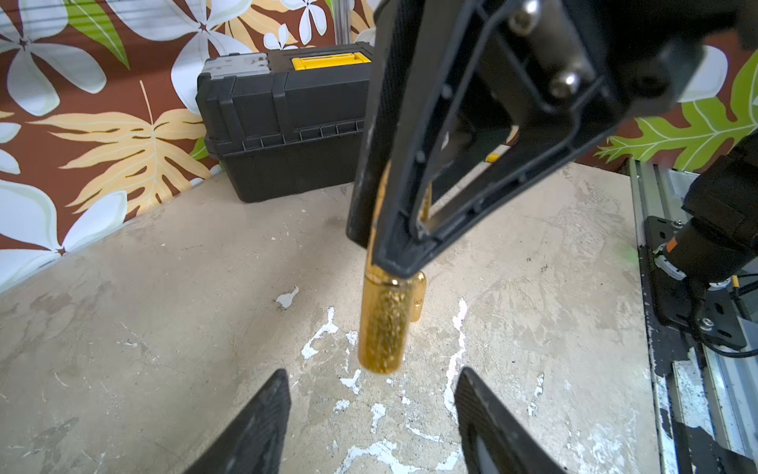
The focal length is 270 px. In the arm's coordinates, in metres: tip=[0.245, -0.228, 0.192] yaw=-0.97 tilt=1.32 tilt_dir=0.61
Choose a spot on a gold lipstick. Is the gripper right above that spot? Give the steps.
Gold lipstick: pixel (383, 328)
Spot straight below the gripper: (376, 383)
Gap right in the image ≈ 0.003 m
Gap up in the image ≈ 0.009 m
Image right, in the arm's axes = (cos(yaw), sin(yaw)) = (cos(-0.97), sin(-0.97)) = (0.565, -0.825)
Image up, in the arm's axes = (-sin(yaw), cos(yaw)) = (0.825, 0.565)
Move = gap right × image right + gap up × image up = 0.003 × (0.565, -0.825) + 0.009 × (0.825, 0.565) = (0.009, 0.003) m
Target = tip + move = (0.245, -0.228) + (0.009, 0.003) = (0.254, -0.225) m
Distance to move = √(0.009² + 0.003²) = 0.009 m
Lined up (within 0.02 m)? 0.009 < 0.02, so yes
